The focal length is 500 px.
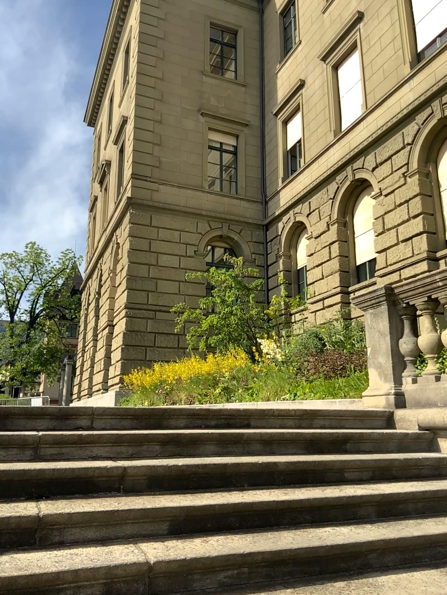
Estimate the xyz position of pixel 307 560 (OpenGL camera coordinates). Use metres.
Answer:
(0.38, -1.20, -2.20)

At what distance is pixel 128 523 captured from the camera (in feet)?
7.19

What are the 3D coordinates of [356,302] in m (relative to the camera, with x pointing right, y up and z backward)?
(1.30, -0.11, -4.82)

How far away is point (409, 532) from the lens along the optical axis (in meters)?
2.38

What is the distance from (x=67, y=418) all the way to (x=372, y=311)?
9.47 feet

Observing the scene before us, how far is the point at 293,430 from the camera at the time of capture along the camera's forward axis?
11.2 ft

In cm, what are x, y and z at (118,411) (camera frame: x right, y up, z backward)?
(-68, -78, -323)

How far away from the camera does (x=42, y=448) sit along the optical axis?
268 centimetres

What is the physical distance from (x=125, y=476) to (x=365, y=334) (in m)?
2.90

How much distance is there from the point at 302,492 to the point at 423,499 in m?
0.73

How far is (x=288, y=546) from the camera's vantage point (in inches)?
85.4

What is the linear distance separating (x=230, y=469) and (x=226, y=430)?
1.47 feet

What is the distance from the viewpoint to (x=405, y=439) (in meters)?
3.61

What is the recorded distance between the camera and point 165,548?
2057 millimetres

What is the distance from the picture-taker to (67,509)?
2.19 metres

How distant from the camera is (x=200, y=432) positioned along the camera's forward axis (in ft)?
10.2
